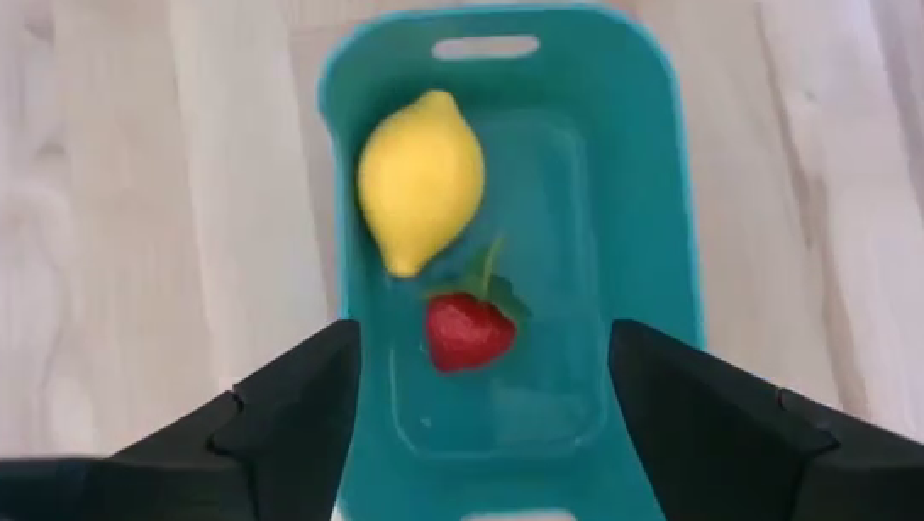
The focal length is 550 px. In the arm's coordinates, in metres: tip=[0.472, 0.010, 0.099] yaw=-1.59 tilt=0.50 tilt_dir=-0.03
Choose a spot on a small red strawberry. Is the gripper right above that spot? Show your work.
Small red strawberry: pixel (475, 314)
Where the gripper would land: (471, 344)
Gap right in the picture ≈ 0.002 m
Gap up in the picture ≈ 0.009 m
Picture right, in the arm's axes = (cos(yaw), sin(yaw)) = (cos(-1.59), sin(-1.59)) = (-0.019, -1.000)
Picture up, in the arm's axes = (-sin(yaw), cos(yaw)) = (1.000, -0.019)
Move = gap right * picture right + gap up * picture up = 0.002 * (-0.019, -1.000) + 0.009 * (1.000, -0.019) = (0.009, -0.002) m
Target = tip + move = (0.472, 0.010) + (0.009, -0.002) = (0.481, 0.008) m
Distance to move = sqrt(0.009^2 + (-0.002)^2) = 0.009 m
Lined up (within 0.02 m)? 0.009 < 0.02, so yes
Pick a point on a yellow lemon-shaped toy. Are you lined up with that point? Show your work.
Yellow lemon-shaped toy: pixel (423, 160)
Where the gripper would land: (471, 344)
Gap right in the picture ≈ -0.015 m
Gap up in the picture ≈ 0.058 m
Picture right, in the arm's axes = (cos(yaw), sin(yaw)) = (cos(-1.59), sin(-1.59)) = (-0.019, -1.000)
Picture up, in the arm's axes = (-sin(yaw), cos(yaw)) = (1.000, -0.019)
Move = gap right * picture right + gap up * picture up = -0.015 * (-0.019, -1.000) + 0.058 * (1.000, -0.019) = (0.058, 0.014) m
Target = tip + move = (0.472, 0.010) + (0.058, 0.014) = (0.530, 0.024) m
Distance to move = sqrt(0.058^2 + 0.014^2) = 0.060 m
Lined up (within 0.02 m)? 0.060 >= 0.02, so no
